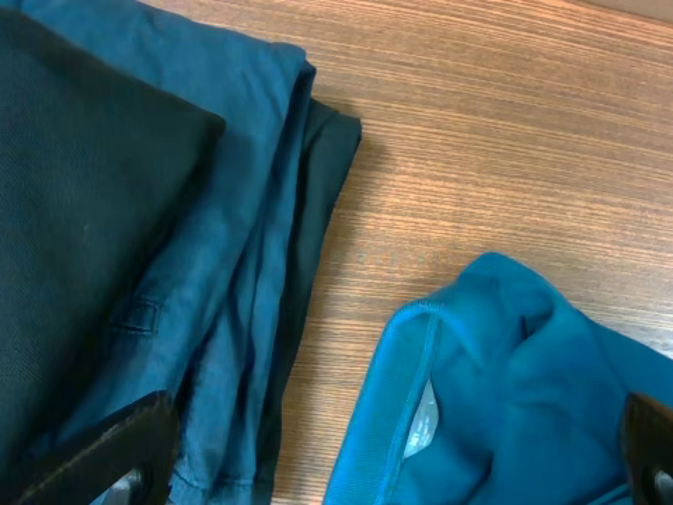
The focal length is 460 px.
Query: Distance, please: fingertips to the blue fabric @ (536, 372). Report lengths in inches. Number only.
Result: 7.5
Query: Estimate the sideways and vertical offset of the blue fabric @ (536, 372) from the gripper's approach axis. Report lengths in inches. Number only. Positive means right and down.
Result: [3.1, 4.2]
